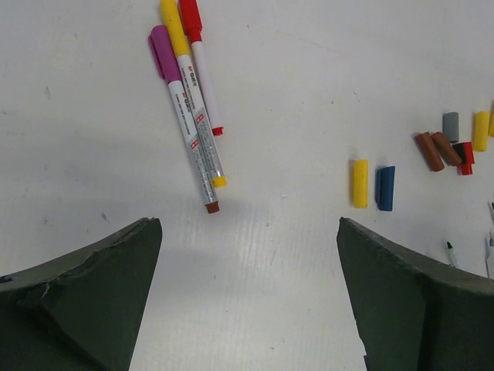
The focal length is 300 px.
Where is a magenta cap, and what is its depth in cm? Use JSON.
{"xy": [160, 42], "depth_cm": 21.6}
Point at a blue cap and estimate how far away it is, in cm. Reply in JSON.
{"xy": [384, 175], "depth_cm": 27.4}
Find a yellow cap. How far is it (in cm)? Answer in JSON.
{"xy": [172, 11], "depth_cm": 21.8}
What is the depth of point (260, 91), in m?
0.249
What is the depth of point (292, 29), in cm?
26.3
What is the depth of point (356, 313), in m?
0.122
